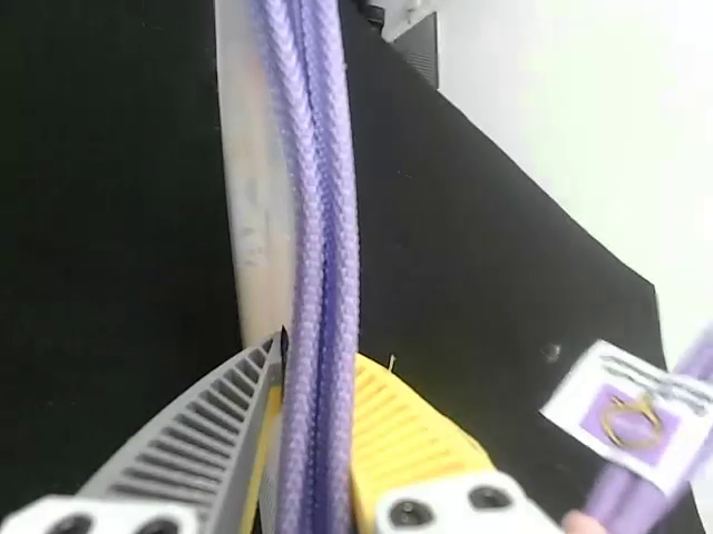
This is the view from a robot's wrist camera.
### Distance from pixel (306, 514) to pixel (291, 501)? Answer in centimeters.
about 0.4 centimeters

### what depth is pixel (291, 501) at
Answer in centimeters.
about 9.8 centimeters

### What depth would a depth sensor at the camera report for pixel (318, 266)? Answer in centimeters.
about 11.3 centimeters

### Is pixel (470, 493) more distant from the camera than 10 centimeters? (yes/no)
no

### If I'm looking through this camera, how far away is pixel (443, 488)? Answer in centimeters.
about 8.1 centimeters

### What's the z-distance of pixel (306, 514) from the camera? Answer in centimeters.
about 9.8 centimeters

